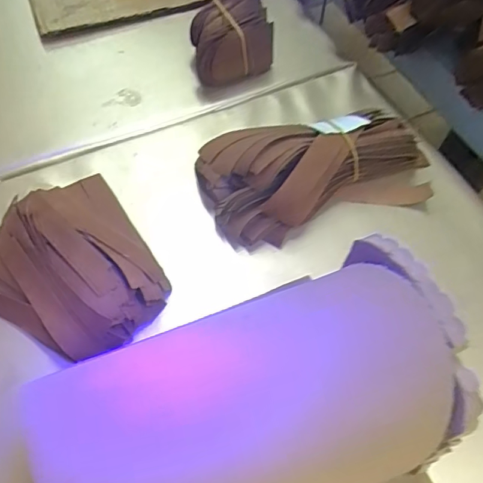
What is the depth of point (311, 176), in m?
0.336
